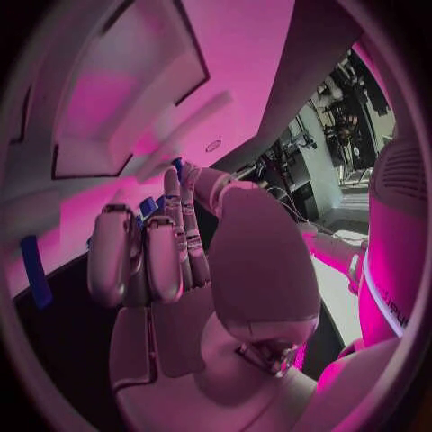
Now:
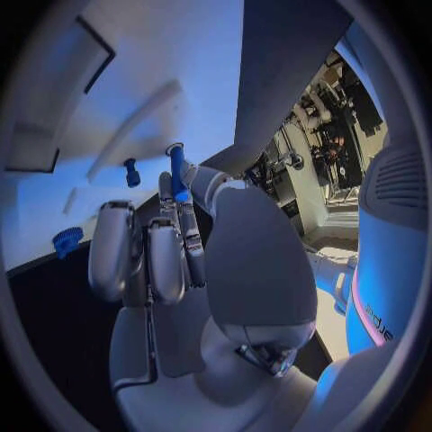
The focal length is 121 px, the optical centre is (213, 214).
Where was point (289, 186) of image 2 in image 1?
[303, 168]
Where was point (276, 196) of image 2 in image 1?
[291, 179]
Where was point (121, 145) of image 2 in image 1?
[172, 147]
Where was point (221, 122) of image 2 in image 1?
[251, 120]
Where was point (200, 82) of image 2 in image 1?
[242, 91]
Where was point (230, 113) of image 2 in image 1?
[259, 112]
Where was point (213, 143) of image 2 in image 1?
[241, 137]
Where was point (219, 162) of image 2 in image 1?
[240, 152]
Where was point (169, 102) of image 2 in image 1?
[218, 109]
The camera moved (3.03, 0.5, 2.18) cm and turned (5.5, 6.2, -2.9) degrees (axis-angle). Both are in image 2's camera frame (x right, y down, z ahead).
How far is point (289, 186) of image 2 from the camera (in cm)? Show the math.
Same point in image 1: (303, 168)
Lens distortion: too large to triangulate
Estimated depth ≈ 126.0 cm
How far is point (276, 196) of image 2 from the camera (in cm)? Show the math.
Same point in image 1: (291, 179)
Lens distortion: too large to triangulate
Estimated depth ≈ 133.2 cm
